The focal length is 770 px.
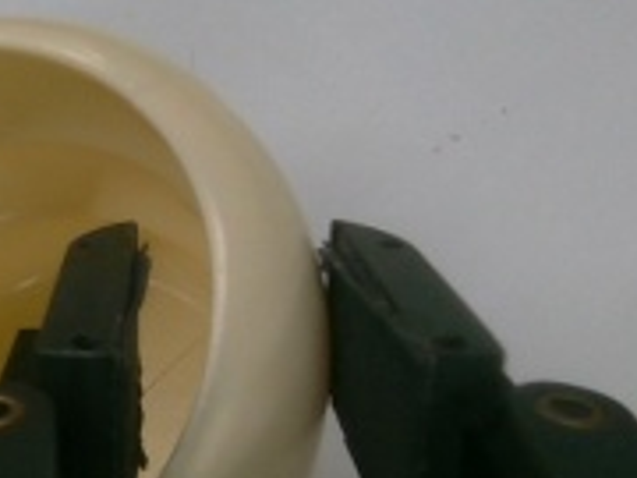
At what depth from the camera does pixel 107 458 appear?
2.82 inches

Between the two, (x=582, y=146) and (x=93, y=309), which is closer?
(x=93, y=309)

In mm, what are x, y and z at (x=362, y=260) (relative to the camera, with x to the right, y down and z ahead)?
(5, 3, 96)

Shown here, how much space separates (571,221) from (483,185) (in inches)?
0.86

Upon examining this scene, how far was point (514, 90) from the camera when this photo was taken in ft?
0.722

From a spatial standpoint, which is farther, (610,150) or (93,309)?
(610,150)

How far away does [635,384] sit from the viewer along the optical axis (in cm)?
18.6

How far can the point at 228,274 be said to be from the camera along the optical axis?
0.291ft

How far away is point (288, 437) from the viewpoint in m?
0.086

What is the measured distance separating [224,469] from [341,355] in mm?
23

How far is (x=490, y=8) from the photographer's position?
232 millimetres

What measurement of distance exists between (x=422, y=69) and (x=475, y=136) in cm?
2.5

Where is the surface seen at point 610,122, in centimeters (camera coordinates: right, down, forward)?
(7.2, -3.0, 21.5)

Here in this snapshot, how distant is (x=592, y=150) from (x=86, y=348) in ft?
0.553

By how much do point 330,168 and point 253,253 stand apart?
0.398 ft

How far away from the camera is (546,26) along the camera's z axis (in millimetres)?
229

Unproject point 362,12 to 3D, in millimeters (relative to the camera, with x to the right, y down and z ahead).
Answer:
(12, -66, 233)

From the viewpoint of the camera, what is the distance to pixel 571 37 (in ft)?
0.745

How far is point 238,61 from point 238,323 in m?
0.153

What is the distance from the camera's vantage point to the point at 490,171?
0.210m

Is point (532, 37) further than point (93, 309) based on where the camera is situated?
Yes
